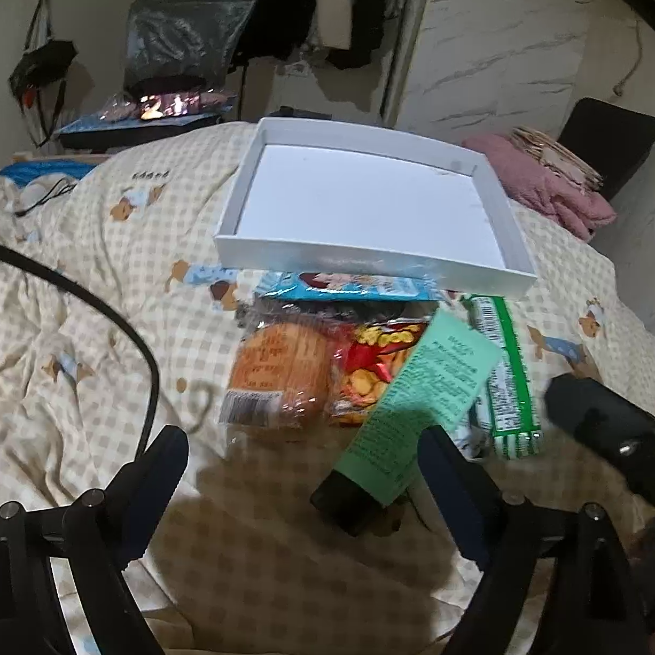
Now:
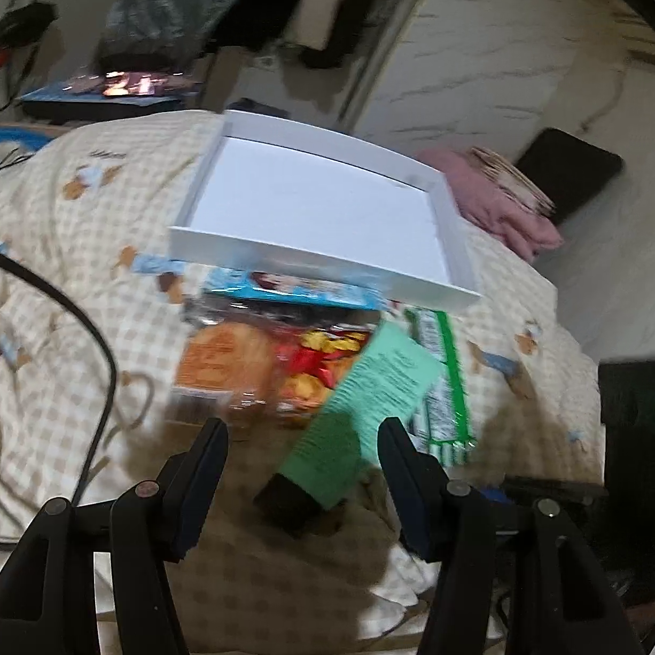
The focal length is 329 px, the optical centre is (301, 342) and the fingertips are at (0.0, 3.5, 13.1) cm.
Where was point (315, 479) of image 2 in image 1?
[372, 477]
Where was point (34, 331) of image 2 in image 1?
[94, 347]
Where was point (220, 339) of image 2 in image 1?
[271, 341]
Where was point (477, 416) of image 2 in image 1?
[541, 404]
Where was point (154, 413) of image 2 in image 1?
[214, 416]
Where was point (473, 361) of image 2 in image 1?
[534, 347]
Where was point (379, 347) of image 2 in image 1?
[435, 336]
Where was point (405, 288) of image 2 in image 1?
[458, 276]
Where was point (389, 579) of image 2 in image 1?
[448, 581]
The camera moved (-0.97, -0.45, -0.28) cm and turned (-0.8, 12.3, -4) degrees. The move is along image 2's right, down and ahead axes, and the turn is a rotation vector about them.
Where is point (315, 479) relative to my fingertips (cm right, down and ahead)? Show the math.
Match in image 1: (372, 477)
Lens distortion: too large to triangulate
Depth ≈ 14.6 cm
Right of the camera ≈ 0.7 cm
Down from the camera ≈ 6.5 cm
Offset = (right, down, depth) - fingertips = (0.7, 6.5, 14.6) - (0.0, 3.5, 13.1) = (0.7, 3.0, 1.5) cm
If I closed now, would that point be between the fingertips? no
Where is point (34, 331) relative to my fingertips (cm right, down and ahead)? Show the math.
Match in image 1: (94, 347)
Lens distortion: too large to triangulate
Depth ≈ 20.1 cm
Right of the camera ≈ -21.5 cm
Down from the camera ≈ -0.9 cm
Offset = (right, down, depth) - fingertips = (-21.5, -0.9, 20.1) - (0.0, 3.5, 13.1) = (-21.5, -4.4, 7.0) cm
If I closed now, would that point be between the fingertips? no
